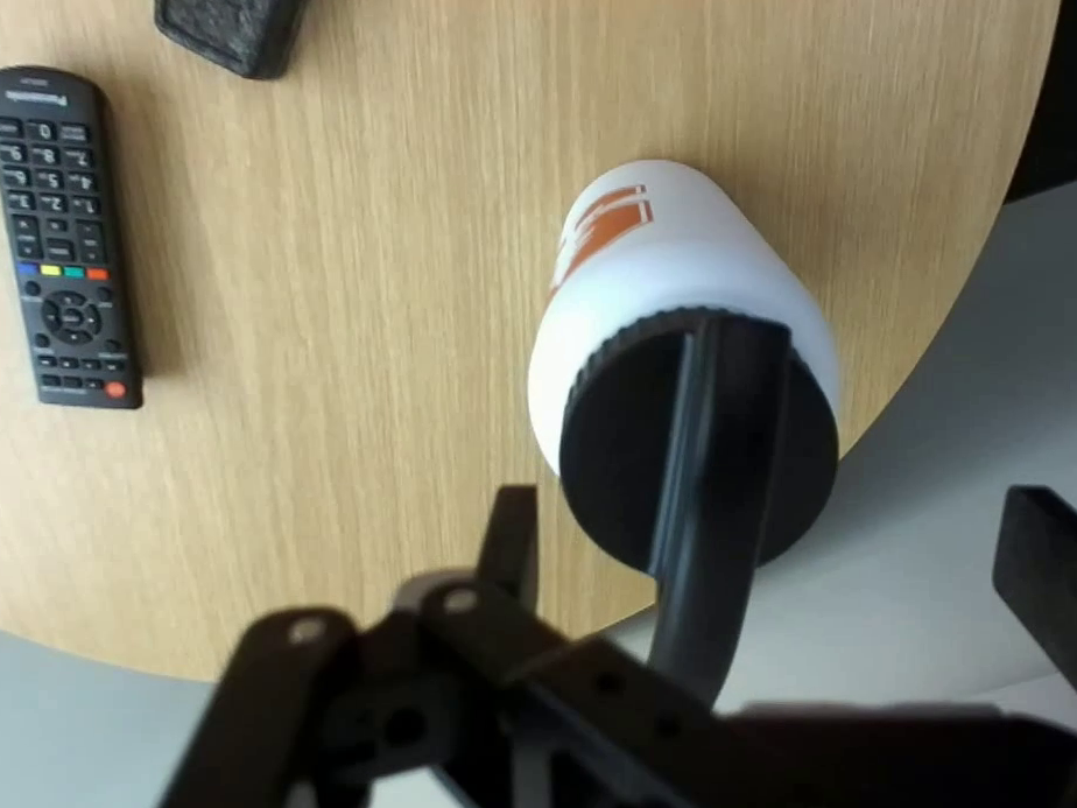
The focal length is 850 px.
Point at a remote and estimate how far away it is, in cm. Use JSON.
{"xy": [46, 106], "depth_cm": 37.0}
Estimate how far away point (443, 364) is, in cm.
43.7
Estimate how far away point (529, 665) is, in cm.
9.6
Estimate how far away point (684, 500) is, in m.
0.166
